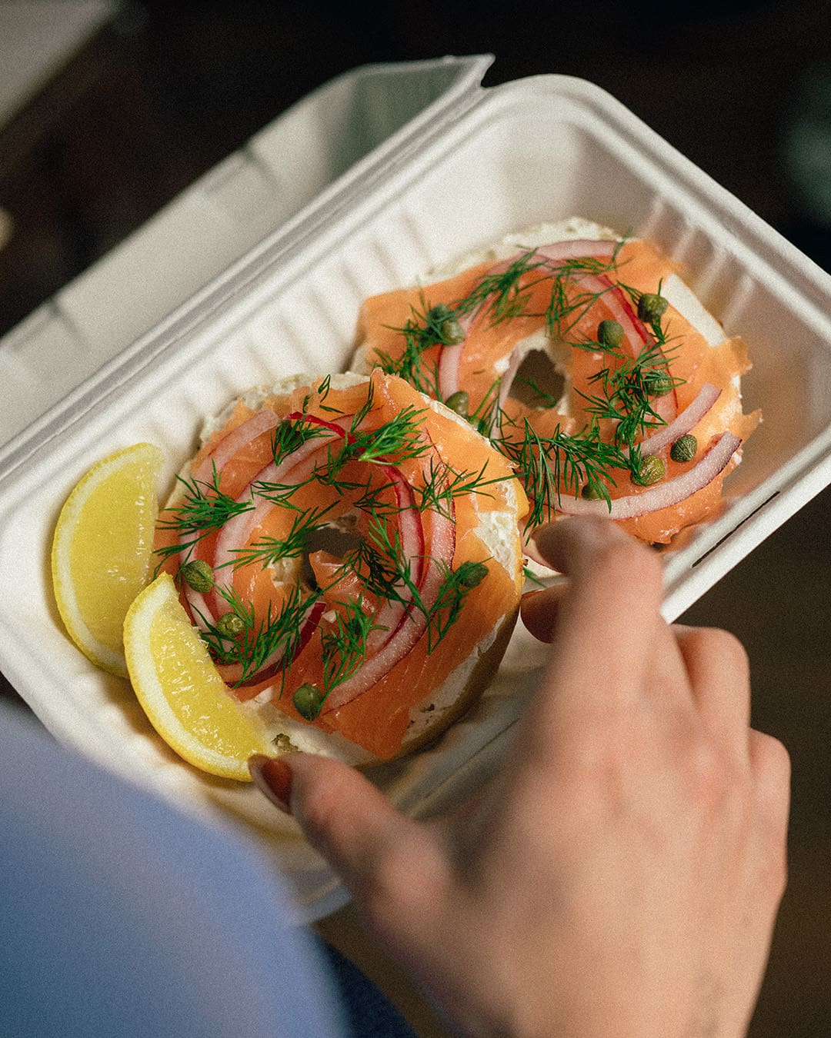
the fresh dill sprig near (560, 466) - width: 25 millimetres.
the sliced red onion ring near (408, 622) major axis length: 56 millimetres.
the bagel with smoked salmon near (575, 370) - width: 109 millimetres.
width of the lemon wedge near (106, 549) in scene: 25 millimetres.
